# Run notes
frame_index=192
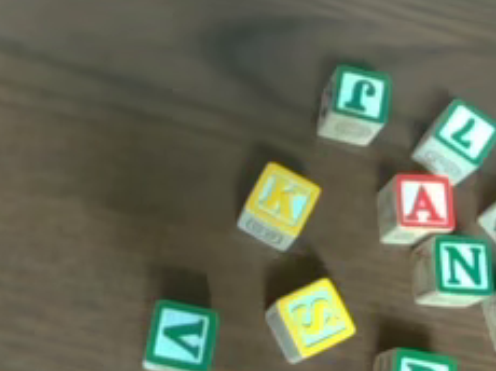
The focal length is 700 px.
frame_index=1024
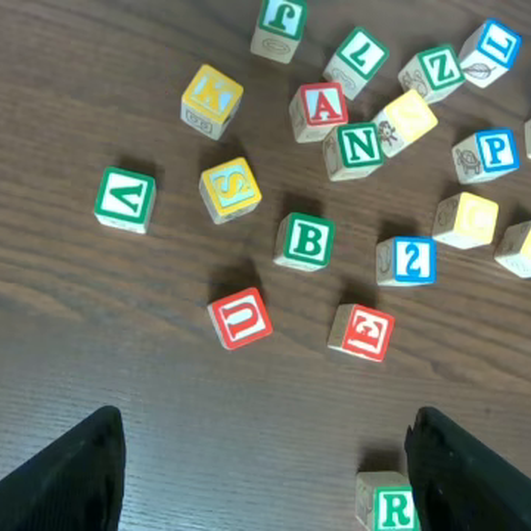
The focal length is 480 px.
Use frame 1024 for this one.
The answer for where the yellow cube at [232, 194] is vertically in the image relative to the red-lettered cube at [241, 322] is up.
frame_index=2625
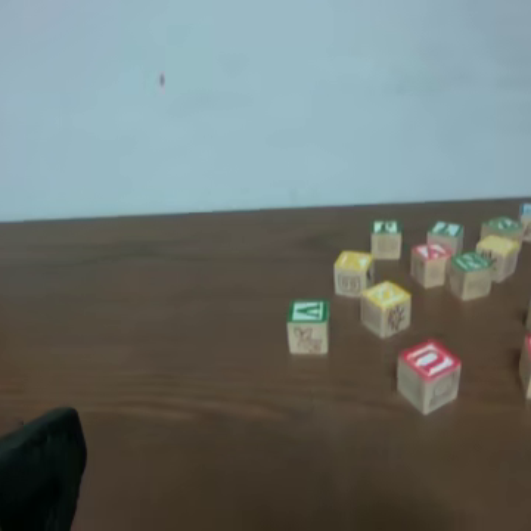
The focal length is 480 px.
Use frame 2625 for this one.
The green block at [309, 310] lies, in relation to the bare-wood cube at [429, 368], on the left side of it in the image.
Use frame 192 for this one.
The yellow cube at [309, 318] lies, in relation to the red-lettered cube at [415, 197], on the left side of it in the image.
